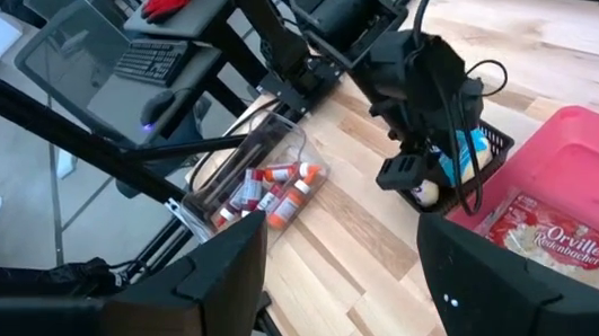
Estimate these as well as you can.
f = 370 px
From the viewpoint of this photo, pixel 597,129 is 432mm away.
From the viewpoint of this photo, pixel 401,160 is 414mm away.
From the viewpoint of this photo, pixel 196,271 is 70mm away.
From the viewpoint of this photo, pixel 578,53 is 538mm away.
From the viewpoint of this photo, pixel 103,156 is 620mm away.
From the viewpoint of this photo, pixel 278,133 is 785mm away.
